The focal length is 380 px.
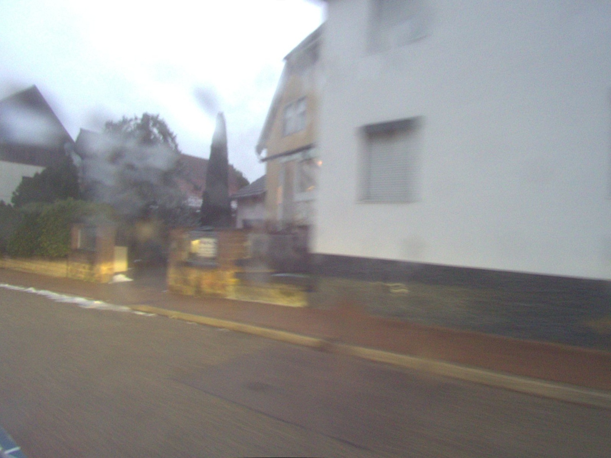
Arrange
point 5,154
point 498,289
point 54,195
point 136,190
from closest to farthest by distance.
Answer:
point 498,289 < point 54,195 < point 136,190 < point 5,154

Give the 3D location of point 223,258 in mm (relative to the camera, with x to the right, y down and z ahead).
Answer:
(-1849, 640, 8496)

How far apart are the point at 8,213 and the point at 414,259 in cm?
1611

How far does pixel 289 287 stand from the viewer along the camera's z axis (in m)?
7.65

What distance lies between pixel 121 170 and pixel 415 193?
50.1ft

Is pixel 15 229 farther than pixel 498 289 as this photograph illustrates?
Yes

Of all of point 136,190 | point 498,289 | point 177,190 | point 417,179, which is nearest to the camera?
point 498,289

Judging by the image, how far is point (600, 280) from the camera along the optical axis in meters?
4.73

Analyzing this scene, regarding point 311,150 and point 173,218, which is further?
point 173,218

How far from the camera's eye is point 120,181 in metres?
17.5

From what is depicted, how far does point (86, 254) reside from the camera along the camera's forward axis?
38.2 ft

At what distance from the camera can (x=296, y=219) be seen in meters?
12.0

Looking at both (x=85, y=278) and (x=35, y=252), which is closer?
(x=85, y=278)

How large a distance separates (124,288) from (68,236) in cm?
329

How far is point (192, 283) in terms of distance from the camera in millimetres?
8927

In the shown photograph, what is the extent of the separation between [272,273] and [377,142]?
3.90 metres

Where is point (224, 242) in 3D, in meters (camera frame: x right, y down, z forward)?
(-1.89, 0.30, 8.81)

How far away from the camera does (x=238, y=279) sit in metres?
8.21

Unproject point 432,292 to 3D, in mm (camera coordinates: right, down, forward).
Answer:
(1909, 931, 5871)

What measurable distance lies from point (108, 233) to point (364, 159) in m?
8.64

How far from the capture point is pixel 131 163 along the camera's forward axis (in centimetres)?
1820

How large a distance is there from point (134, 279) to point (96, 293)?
8.25 feet

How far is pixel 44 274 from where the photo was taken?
13.3 metres
